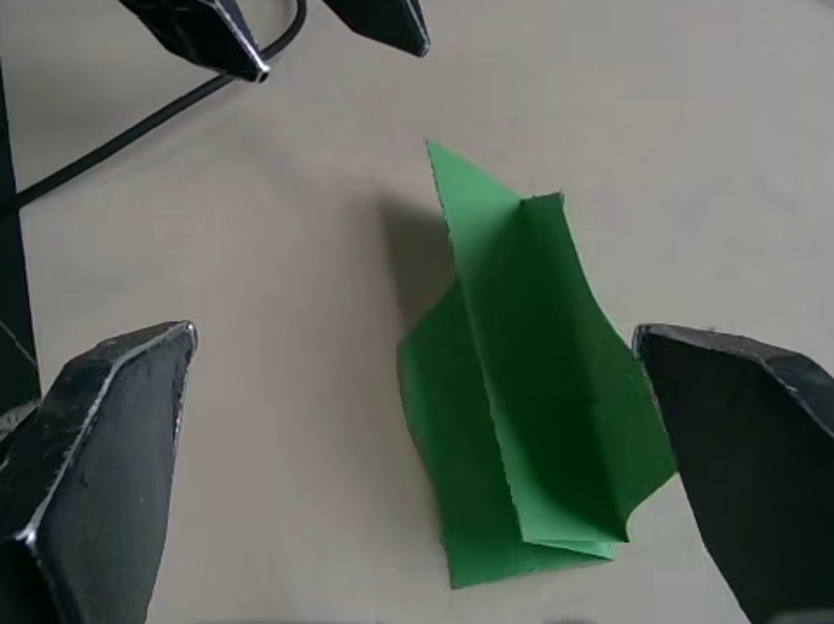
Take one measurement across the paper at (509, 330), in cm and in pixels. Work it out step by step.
Physical span ≈ 13.1 cm
Endpoints: (464, 161), (573, 563)
Span in the image = √((573 − 464)² + (563 − 161)²) = 417 px
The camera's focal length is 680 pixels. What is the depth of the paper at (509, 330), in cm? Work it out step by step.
Distance from the camera = focal length × physical span / span in the image = 680 × 13.1 / 417 = 21.4 cm
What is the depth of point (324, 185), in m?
0.275
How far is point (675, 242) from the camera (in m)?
0.235
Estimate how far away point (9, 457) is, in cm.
6.3
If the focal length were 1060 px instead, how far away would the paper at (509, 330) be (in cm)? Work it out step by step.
Distance from the camera = focal length × physical span / span in the image = 1060 × 13.1 / 417 = 33.3 cm
